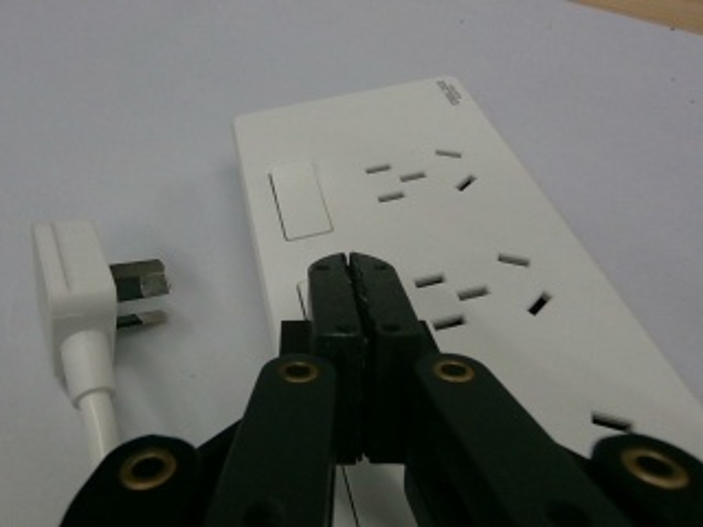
The distance from the camera to the rocker switch at [299, 200] comes out to 140 millimetres.
The distance from the camera to the white power strip at [455, 253] comes out to 129 millimetres.
The distance from the camera to the spot at pixel [34, 334] comes out to 141 millimetres.
The distance from the camera to the white plug at [77, 288] comes out to 111 millimetres.
